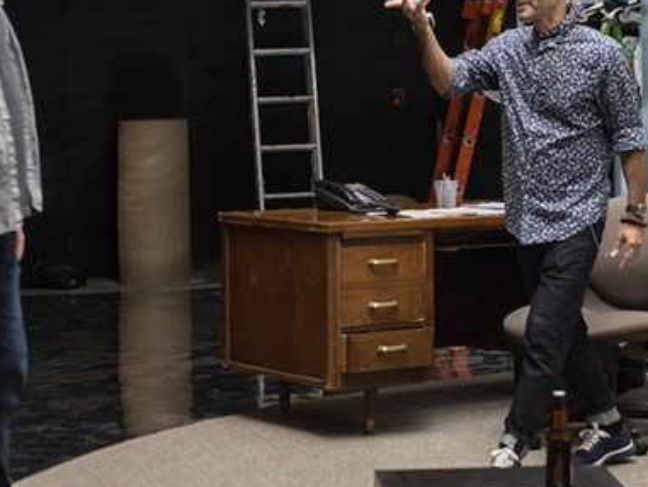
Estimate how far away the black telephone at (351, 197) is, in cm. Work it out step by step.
Opposite edges: (314, 199), (399, 208)
True span parallel to the image plane ≈ 29.8 cm
Span in the image = √((399 − 314)² + (208 − 199)²) = 85 px
Focal length ≈ 1680 px
Depth = focal length × true span / span in the image = 1680 × 29.8 / 85 = 589.0 cm
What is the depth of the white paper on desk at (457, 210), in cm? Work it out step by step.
Opposite edges: (397, 212), (504, 208)
True span parallel to the image plane ≈ 37.9 cm
Span in the image = √((504 − 397)² + (212 − 208)²) = 107 px
Depth = focal length × true span / span in the image = 1680 × 37.9 / 107 = 595.1 cm
